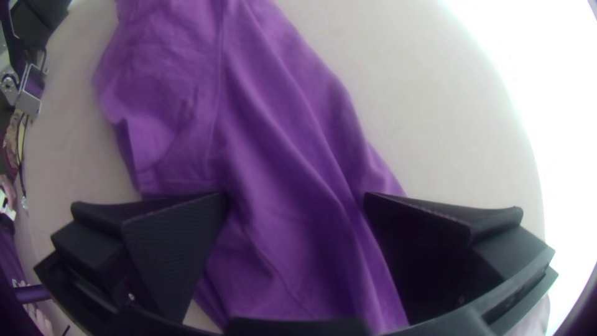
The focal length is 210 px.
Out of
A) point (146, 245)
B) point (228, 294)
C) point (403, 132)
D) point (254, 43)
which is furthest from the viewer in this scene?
point (403, 132)

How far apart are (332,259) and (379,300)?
0.156ft

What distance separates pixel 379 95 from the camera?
15.0 centimetres

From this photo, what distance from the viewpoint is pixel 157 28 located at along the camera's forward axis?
4.64 inches

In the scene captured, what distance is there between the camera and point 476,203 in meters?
0.133

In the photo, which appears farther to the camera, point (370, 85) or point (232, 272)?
point (370, 85)

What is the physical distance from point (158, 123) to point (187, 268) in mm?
87

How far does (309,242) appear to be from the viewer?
10.6 cm

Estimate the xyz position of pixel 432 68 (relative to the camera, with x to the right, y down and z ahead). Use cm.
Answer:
(12.2, -6.8, 15.9)

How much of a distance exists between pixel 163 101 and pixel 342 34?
0.482 feet

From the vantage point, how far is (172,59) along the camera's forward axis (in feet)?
0.378

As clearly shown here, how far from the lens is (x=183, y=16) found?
12.2 centimetres

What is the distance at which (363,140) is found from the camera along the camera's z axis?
0.116m

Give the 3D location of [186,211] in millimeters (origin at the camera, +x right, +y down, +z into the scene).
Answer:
(-40, 25, 66)

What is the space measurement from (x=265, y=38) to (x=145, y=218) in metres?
0.120

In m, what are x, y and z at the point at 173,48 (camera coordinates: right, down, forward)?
(-0.085, -0.064, 0.117)

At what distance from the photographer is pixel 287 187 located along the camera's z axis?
109 mm

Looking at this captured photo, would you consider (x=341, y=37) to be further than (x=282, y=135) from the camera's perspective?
Yes

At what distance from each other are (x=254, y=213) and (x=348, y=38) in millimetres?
152

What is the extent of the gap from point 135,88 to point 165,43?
1.49 inches

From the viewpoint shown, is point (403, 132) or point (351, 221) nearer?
point (351, 221)

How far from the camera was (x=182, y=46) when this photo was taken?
11.8cm

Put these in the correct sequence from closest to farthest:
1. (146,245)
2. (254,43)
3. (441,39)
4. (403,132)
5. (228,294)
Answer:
(146,245), (228,294), (254,43), (403,132), (441,39)
